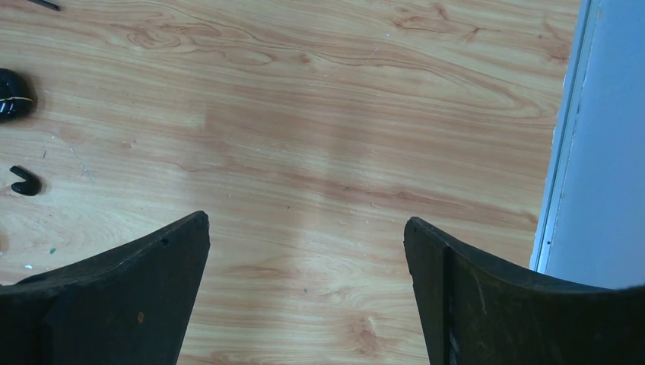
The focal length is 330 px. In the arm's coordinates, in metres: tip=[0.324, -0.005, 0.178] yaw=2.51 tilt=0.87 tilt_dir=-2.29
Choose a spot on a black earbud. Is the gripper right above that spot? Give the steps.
Black earbud: pixel (27, 188)
Spot straight below the gripper: (297, 197)
Offset right in the picture ≈ -0.242 m
Offset up in the picture ≈ 0.011 m
Picture right, in the arm's axes = (cos(yaw), sin(yaw)) = (cos(2.51), sin(2.51)) = (-0.807, 0.590)
Picture up, in the arm's axes = (-sin(yaw), cos(yaw)) = (-0.590, -0.807)
Move = offset right × picture right + offset up × picture up = -0.242 × (-0.807, 0.590) + 0.011 × (-0.590, -0.807) = (0.189, -0.152) m
Target = tip + move = (0.324, -0.005) + (0.189, -0.152) = (0.513, -0.157) m
Distance to move = √(0.189² + (-0.152)²) = 0.243 m
Lined up (within 0.02 m)? 0.243 ≥ 0.02, so no
